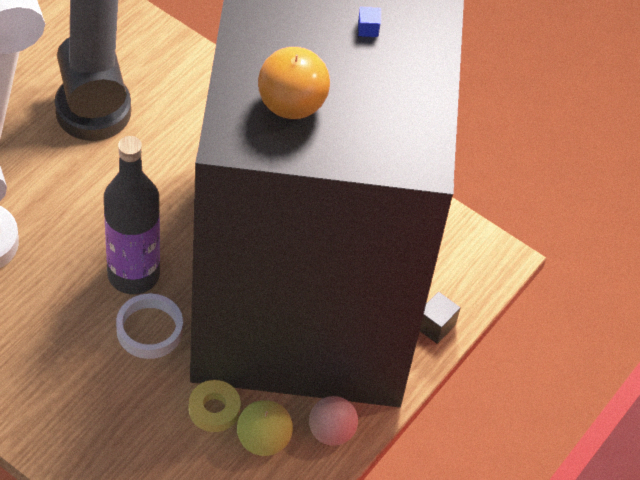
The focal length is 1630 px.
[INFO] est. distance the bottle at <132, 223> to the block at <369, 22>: 0.5 m
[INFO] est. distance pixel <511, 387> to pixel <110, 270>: 1.3 m
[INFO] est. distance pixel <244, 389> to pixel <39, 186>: 0.5 m
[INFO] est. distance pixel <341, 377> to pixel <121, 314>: 0.3 m
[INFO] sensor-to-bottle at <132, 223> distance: 2.2 m
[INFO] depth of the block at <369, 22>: 2.0 m
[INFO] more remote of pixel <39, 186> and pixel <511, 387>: pixel <511, 387>
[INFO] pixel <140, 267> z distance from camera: 2.3 m
